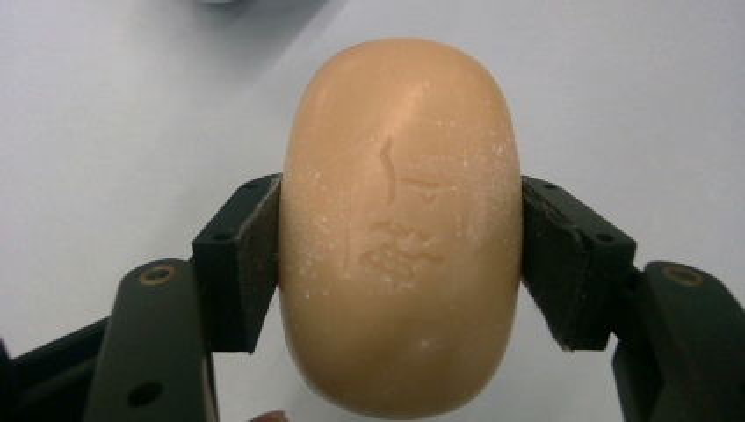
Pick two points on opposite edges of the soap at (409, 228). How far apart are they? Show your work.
Actual size ≈ 5.6 cm
Endpoints: (280, 228), (520, 228)
Size in pixels = 520 - 280 = 240 px
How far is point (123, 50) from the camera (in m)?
0.203
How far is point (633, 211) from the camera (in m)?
0.181
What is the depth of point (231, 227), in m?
0.075
